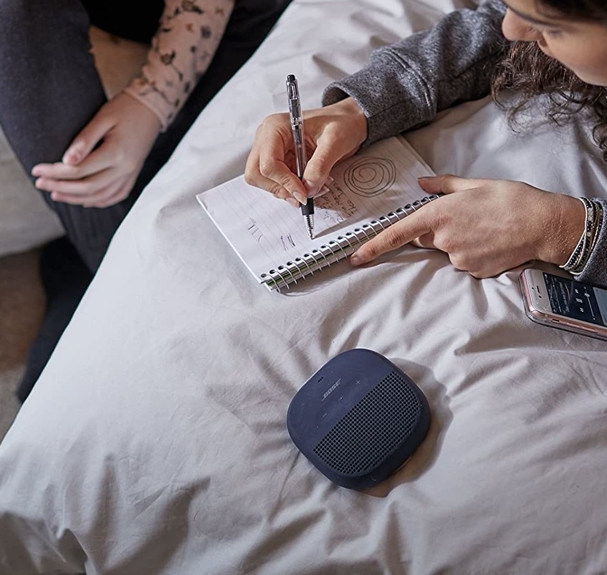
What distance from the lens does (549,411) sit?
2.15 feet

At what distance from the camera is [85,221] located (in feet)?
3.61

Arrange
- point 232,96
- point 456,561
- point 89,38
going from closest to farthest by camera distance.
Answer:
point 456,561 → point 232,96 → point 89,38

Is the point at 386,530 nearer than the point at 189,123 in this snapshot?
Yes

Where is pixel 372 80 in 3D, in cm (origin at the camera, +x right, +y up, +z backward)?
(7, 22, -84)

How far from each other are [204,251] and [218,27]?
456 mm

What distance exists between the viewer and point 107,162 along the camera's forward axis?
103 cm

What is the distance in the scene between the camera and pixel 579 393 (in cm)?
66

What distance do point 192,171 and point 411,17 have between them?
343 mm

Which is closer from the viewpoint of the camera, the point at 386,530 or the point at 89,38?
the point at 386,530

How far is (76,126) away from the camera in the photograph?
39.7 inches

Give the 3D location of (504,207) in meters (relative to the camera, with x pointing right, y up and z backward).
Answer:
(0.19, 0.08, -0.74)

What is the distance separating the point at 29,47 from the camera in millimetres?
946

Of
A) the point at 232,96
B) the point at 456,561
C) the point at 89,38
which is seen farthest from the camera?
the point at 89,38

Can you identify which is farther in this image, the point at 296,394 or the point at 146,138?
the point at 146,138

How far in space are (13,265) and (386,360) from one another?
0.81m

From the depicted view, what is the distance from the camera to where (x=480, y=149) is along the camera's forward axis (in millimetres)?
850

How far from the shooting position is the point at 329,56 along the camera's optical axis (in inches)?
36.0

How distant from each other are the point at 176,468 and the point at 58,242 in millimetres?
697

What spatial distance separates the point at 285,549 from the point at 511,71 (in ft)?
1.81

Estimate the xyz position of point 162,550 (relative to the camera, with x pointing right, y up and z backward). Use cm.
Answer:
(-13, -24, -70)

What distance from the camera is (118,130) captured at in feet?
3.37

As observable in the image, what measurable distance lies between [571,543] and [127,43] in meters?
0.96
